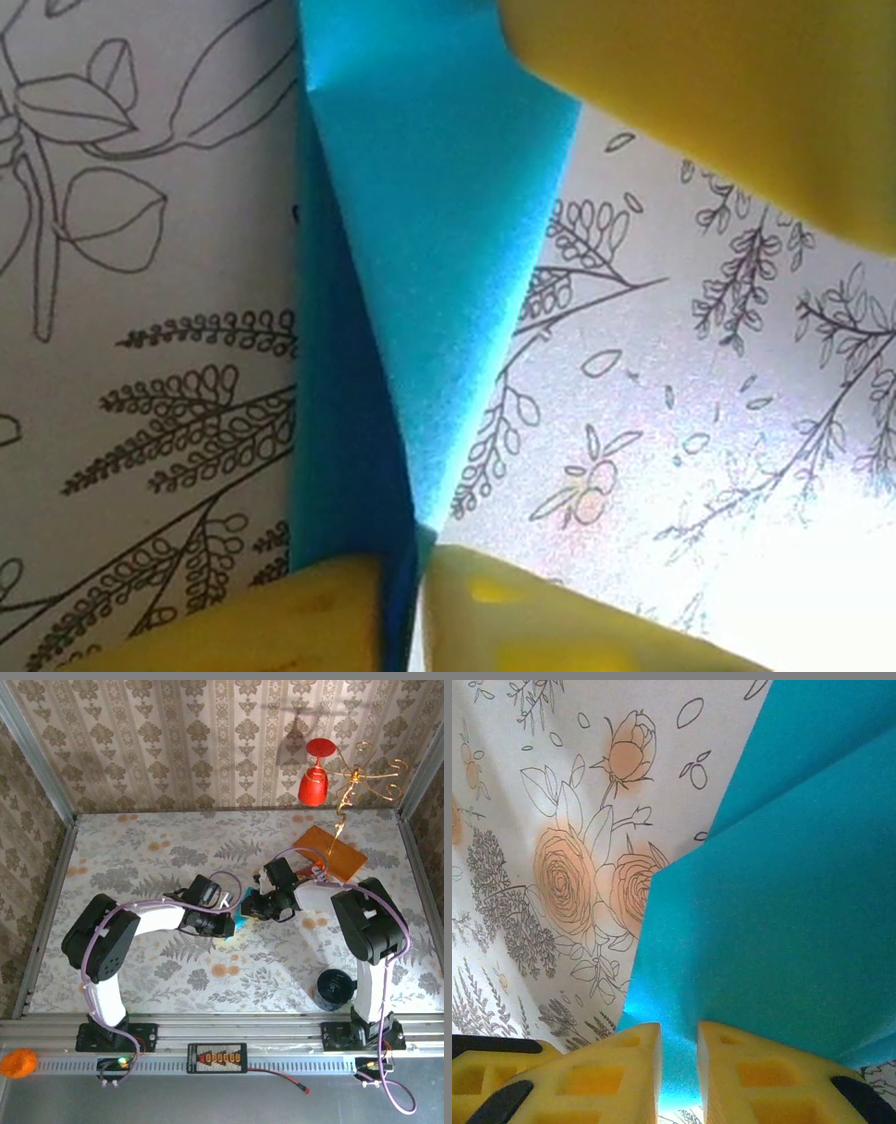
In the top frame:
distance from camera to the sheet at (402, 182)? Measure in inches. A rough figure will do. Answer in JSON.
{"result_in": 3}
